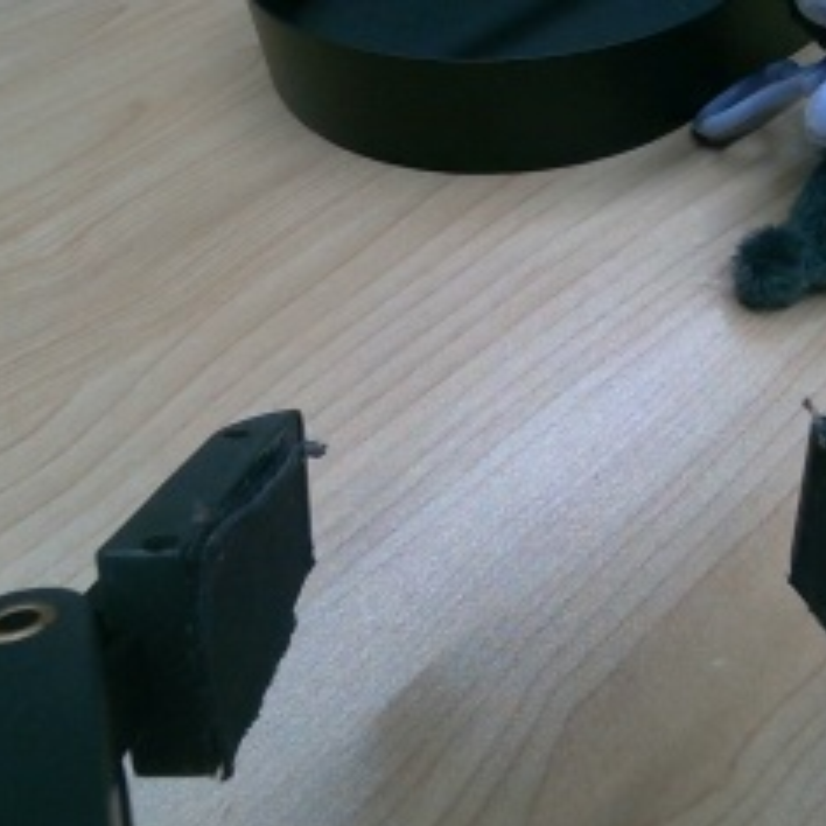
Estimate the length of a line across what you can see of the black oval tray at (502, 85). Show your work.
Actual span ≈ 12.1 cm
Opposite edges: (278, 85), (726, 85)
Span in pixels = 726 - 278 = 448 px
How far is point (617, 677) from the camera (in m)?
0.120
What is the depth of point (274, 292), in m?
0.177
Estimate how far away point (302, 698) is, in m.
0.122
